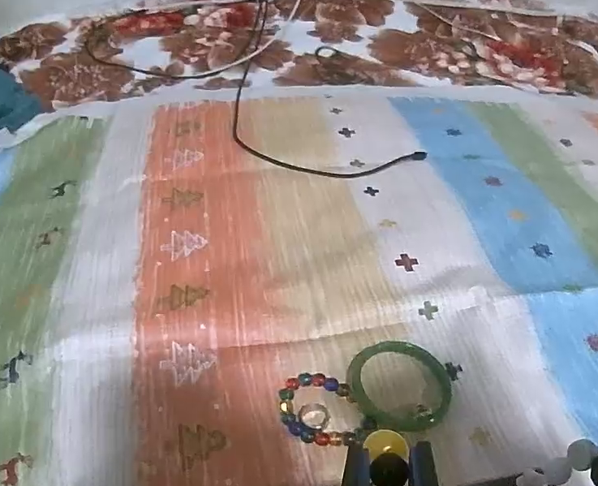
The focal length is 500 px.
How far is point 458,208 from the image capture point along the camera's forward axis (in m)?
0.49

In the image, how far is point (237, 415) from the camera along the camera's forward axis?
319 millimetres

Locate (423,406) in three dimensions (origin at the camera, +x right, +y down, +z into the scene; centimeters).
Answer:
(8.6, 11.3, 32.7)

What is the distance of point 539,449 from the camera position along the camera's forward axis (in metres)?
0.29

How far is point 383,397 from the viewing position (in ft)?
1.09

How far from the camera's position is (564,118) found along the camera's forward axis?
707mm

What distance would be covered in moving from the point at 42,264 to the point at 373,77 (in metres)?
0.54

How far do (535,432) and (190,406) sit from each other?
0.24 metres

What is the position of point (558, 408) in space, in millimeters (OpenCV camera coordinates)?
(191, 119, 318)

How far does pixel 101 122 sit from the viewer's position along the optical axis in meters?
0.62

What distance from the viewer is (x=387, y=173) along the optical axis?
539 mm

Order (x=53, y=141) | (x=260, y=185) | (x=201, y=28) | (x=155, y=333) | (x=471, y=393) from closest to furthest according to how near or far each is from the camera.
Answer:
1. (x=471, y=393)
2. (x=155, y=333)
3. (x=260, y=185)
4. (x=53, y=141)
5. (x=201, y=28)

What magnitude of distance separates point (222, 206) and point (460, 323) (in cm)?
25.1

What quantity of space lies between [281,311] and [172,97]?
16.29 inches

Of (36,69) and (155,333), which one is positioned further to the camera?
(36,69)

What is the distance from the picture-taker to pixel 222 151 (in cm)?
55.9

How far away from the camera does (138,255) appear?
17.07 inches

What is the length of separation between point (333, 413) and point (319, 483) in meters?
0.05

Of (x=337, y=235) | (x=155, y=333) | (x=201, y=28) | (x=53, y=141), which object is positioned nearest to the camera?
(x=155, y=333)

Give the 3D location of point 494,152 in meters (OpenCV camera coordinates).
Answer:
(0.242, -0.123, 0.595)

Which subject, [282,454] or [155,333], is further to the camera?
[155,333]

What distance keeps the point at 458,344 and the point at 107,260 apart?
12.22 inches
